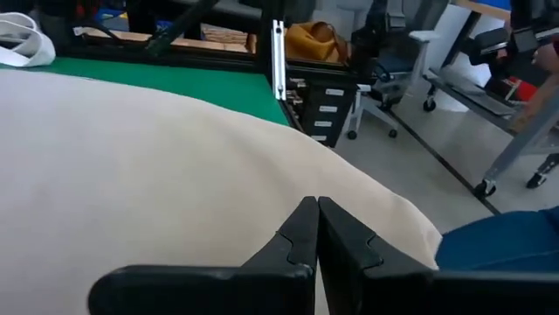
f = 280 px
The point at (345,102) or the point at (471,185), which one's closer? The point at (345,102)
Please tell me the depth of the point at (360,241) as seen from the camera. Approx. 0.07 meters
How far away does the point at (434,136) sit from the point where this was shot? Approx. 2.56 meters
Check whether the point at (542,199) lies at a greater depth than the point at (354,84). Yep
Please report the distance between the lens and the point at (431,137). Approx. 2.53 meters
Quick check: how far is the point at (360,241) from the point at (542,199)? Approx. 2.84 meters
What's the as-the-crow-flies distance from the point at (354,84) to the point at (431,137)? Approx. 2.18 meters
